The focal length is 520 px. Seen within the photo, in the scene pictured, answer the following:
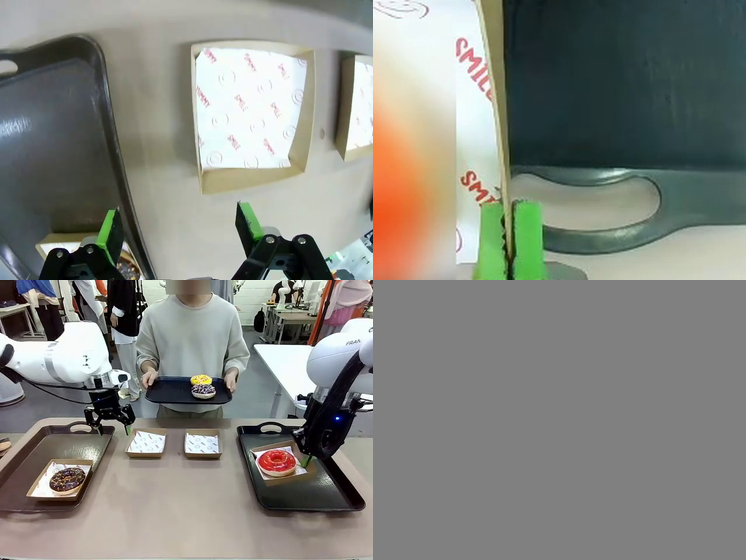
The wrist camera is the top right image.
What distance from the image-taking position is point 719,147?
27.0cm

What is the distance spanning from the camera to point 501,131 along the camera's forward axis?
0.454 feet

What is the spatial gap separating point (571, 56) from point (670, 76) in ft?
0.162

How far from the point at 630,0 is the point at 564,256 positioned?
16.5cm

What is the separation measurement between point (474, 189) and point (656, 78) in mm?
131

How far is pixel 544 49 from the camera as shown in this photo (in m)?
0.244

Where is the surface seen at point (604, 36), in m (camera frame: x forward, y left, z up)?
(0.238, -0.021, 0.048)

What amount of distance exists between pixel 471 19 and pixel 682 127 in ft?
0.535

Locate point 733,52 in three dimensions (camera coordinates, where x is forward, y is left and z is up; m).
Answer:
(0.240, -0.085, 0.041)

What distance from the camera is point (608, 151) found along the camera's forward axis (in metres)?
0.275

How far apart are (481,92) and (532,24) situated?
10.9 cm

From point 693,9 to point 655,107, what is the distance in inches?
2.12

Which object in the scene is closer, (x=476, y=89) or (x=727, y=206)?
(x=476, y=89)

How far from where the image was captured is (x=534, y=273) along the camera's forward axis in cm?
11.6

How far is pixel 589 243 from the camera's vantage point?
0.883 feet

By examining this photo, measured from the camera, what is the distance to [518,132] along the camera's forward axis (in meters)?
0.271

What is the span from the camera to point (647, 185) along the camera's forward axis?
282mm

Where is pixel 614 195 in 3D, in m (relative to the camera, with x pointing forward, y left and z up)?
(0.286, -0.031, -0.031)

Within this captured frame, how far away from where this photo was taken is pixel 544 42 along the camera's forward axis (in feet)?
0.792
